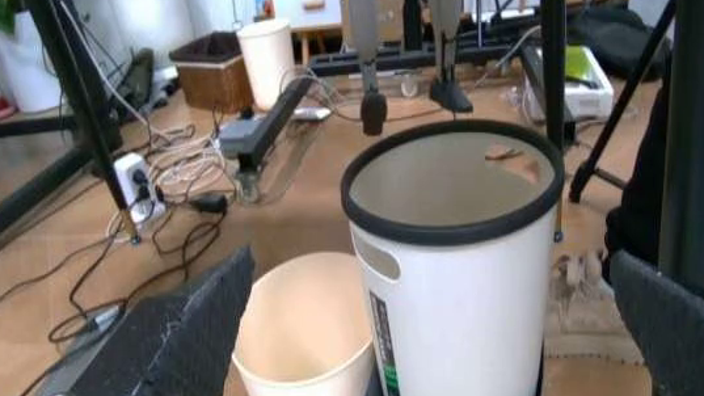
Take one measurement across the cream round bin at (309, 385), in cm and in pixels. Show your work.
Physical size ≈ 15.8 cm
Endpoints: (248, 393), (367, 379)
Size in the image = √((367 − 248)² + (393 − 379)²) = 120 px
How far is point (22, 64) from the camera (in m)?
2.412
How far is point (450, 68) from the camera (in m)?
1.259
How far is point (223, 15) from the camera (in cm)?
257.0
